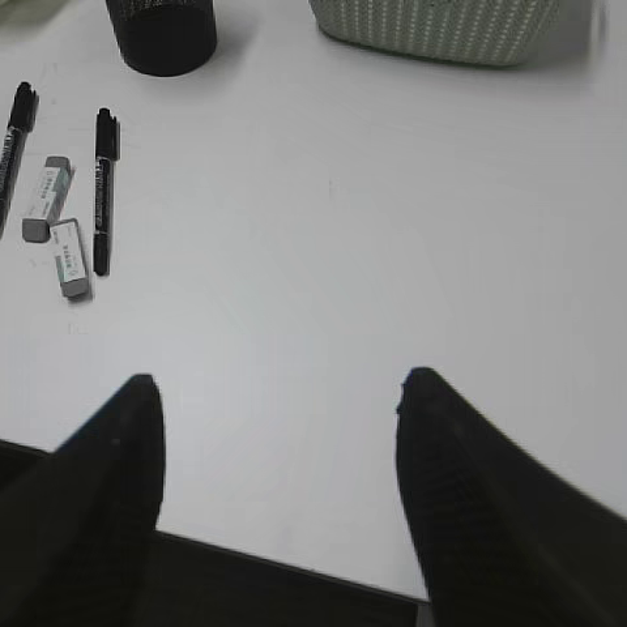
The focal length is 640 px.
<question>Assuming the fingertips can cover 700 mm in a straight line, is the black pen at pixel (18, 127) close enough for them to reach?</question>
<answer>yes</answer>
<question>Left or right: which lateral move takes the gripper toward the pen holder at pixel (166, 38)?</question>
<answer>left</answer>
